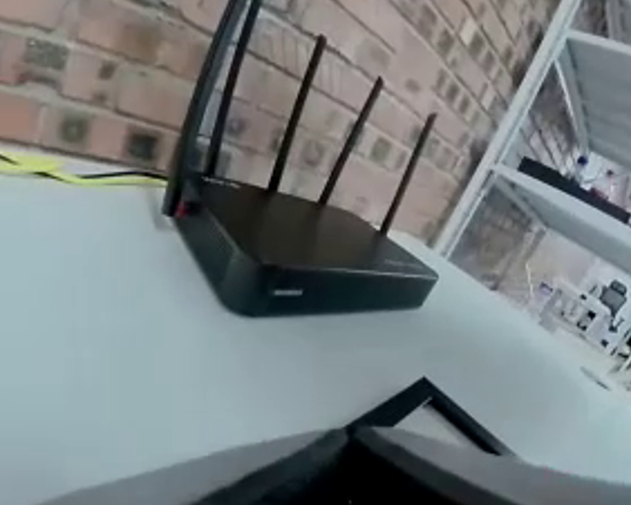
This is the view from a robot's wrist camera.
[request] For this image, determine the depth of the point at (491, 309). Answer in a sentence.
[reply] Judging by eye, the point at (491, 309) is 51.0 centimetres from the camera.
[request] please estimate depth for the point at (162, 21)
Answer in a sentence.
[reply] Measured from the camera, the point at (162, 21) is 32.7 centimetres away.
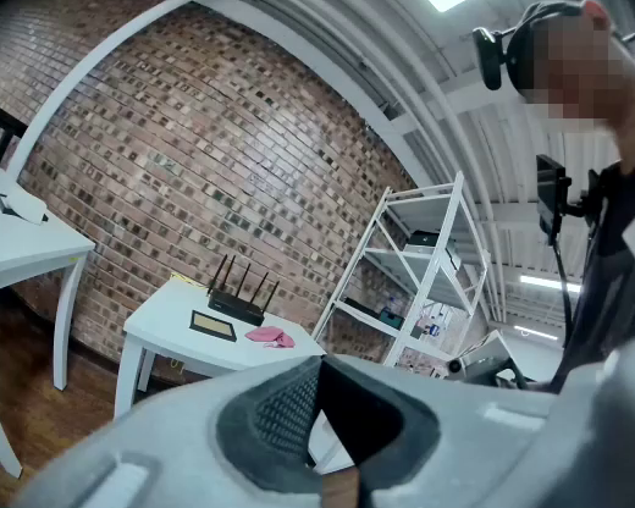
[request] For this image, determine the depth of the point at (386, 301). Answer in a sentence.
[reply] Judging by eye, the point at (386, 301) is 161.1 centimetres from the camera.
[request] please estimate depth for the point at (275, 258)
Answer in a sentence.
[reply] Measured from the camera, the point at (275, 258) is 109.1 centimetres away.
